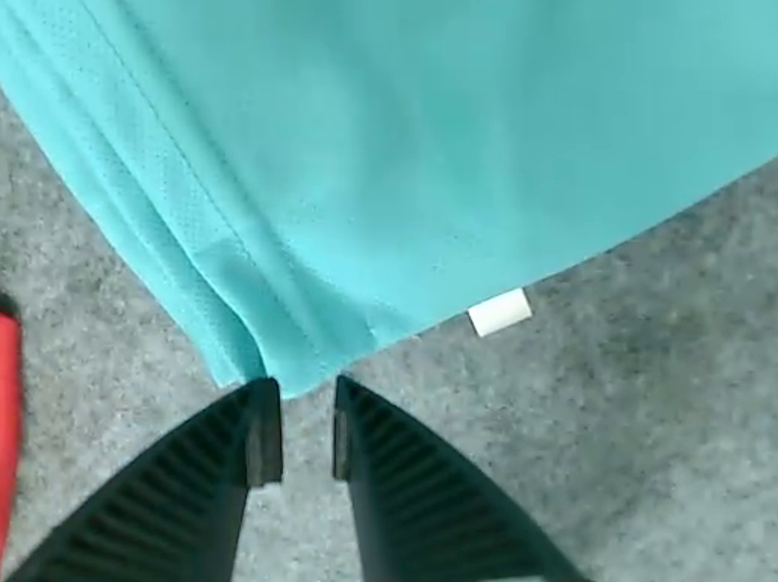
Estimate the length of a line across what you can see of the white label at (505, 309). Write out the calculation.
Actual size ≈ 1.4 cm
Endpoints: (473, 323), (529, 300)
Size in pixels = √((529 − 473)² + (323 − 300)²) = 61 px
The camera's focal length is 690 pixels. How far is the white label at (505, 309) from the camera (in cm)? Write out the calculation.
Depth = focal length × actual size ÷ size in pixels = 690 × 1.4 ÷ 61 = 15.8 cm
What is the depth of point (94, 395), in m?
0.169
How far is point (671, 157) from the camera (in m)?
0.152
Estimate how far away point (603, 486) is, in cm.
19.5
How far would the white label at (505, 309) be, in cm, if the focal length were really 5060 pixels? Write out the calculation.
Depth = focal length × actual size ÷ size in pixels = 5060 × 1.4 ÷ 61 = 116.1 cm
